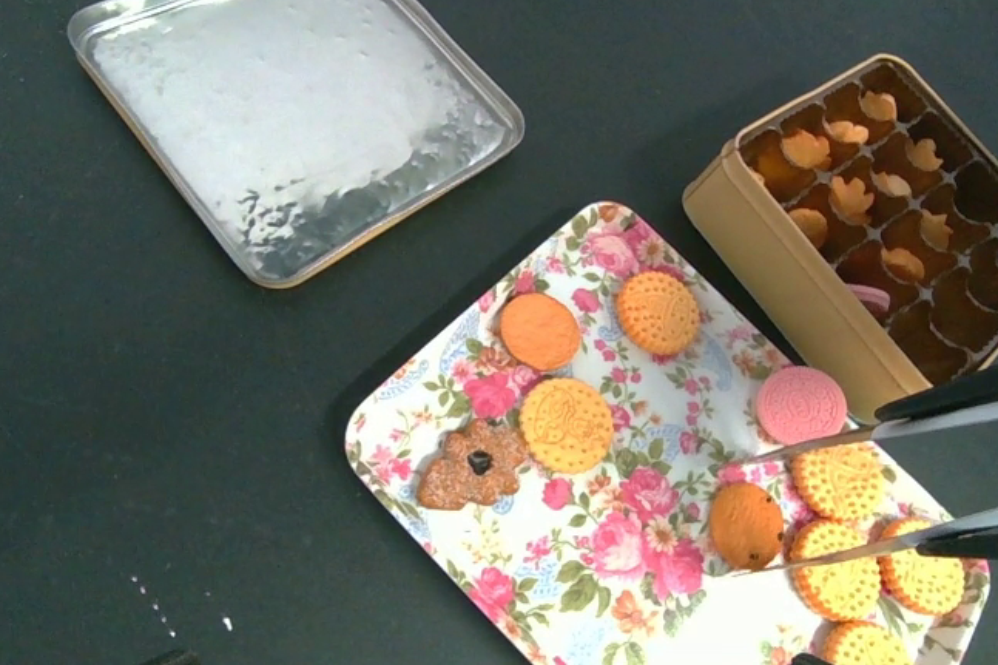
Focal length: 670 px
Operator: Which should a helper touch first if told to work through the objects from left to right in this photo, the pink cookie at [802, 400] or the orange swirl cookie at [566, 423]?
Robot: The orange swirl cookie
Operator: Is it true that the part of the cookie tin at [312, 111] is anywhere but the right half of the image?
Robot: Yes
